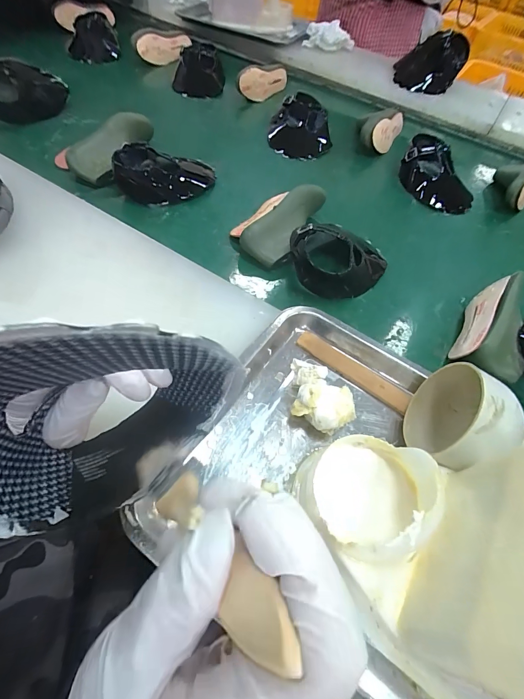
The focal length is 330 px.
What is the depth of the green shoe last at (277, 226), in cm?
55.0
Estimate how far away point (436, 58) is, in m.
0.797
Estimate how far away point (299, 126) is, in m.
0.696
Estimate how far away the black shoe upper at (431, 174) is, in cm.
66.2
